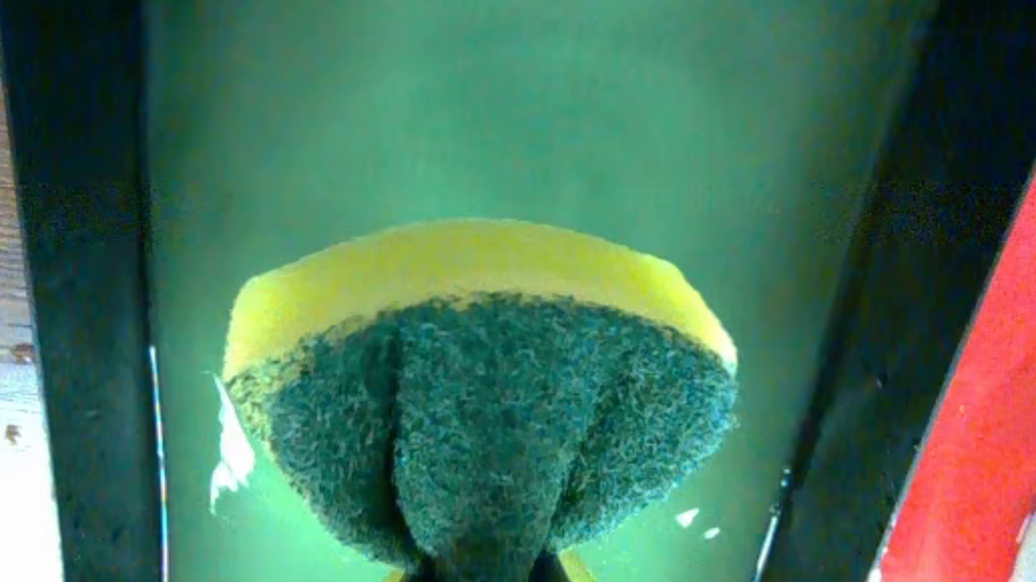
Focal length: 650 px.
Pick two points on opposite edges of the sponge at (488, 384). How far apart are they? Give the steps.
Actual span ≈ 4.6 cm
Endpoints: (376, 234), (599, 534)
Span in the image = √((599 - 376)² + (534 - 234)²) = 374 px
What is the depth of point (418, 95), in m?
0.15
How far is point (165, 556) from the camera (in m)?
0.20
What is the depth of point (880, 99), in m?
0.15
